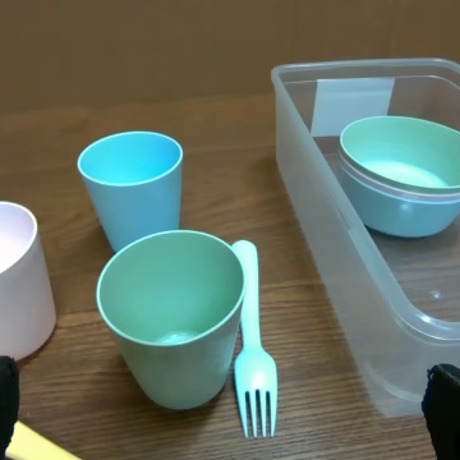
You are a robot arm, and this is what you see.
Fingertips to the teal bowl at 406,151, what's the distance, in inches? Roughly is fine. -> about 14 inches
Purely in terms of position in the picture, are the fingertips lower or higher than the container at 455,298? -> lower
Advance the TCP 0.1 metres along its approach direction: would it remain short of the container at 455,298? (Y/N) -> Y
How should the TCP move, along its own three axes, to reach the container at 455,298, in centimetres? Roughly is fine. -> right by 17 centimetres / down by 11 centimetres / forward by 18 centimetres
